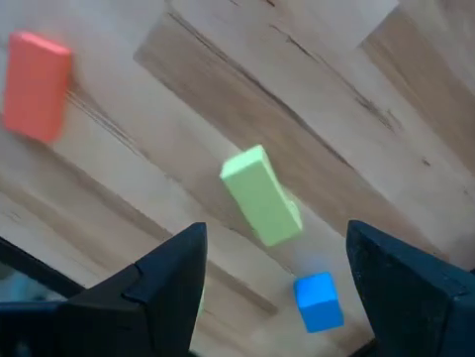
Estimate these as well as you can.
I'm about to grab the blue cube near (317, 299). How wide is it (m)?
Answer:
0.03 meters
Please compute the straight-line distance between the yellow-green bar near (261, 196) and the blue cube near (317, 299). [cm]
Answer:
10 centimeters
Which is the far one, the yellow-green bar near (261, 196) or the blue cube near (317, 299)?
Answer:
the blue cube
